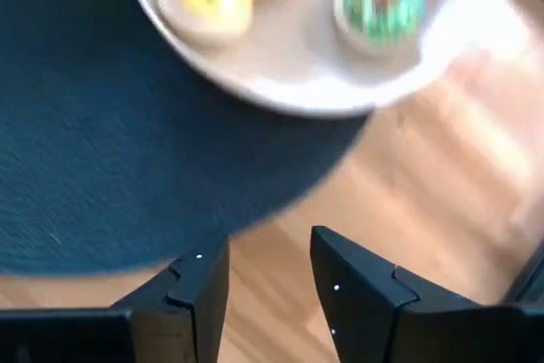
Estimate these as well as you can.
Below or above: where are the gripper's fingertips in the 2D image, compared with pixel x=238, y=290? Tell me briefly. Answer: The gripper's fingertips appear above pixel x=238, y=290 in the 2D image.
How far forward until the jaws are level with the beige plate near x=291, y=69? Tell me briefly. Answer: It's 0.101 metres.
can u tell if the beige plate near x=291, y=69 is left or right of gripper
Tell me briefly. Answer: Should be right.
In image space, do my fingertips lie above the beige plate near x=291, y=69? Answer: No.
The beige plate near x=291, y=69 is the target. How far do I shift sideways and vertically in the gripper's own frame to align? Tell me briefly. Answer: It's 0.017 metres to the right and 0.051 metres up.
